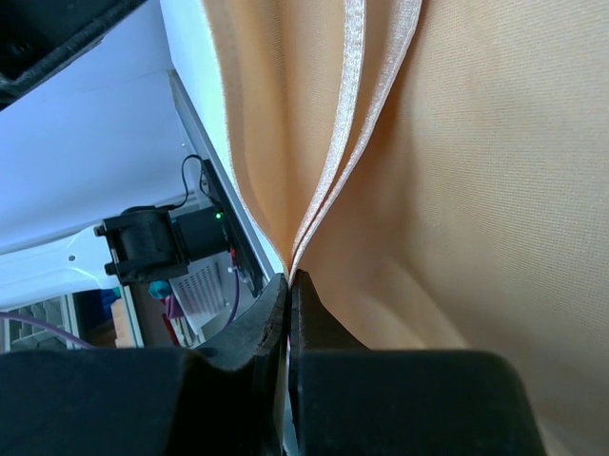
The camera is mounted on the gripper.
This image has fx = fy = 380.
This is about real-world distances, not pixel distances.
d(point [442, 263], point [577, 397]):
4.9 cm
the napkin at [477, 190] distance to camera:
9.9 cm
point [99, 305] to the napkin at [477, 190] straight line:
275.4 cm
